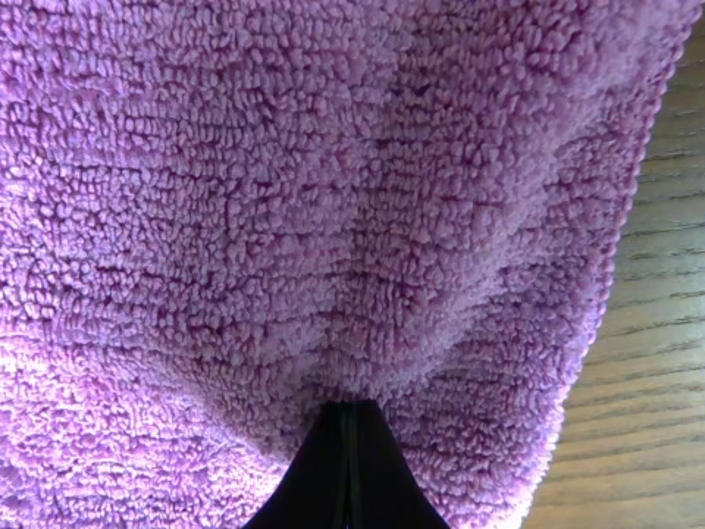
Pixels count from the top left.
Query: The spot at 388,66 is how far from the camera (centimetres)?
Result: 6.9 centimetres
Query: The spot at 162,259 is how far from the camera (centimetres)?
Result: 7.6 centimetres
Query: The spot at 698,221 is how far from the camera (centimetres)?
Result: 8.8 centimetres
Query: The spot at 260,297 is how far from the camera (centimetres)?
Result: 7.9 centimetres
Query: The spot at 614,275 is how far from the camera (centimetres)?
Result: 9.1 centimetres
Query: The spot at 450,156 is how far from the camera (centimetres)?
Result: 7.2 centimetres
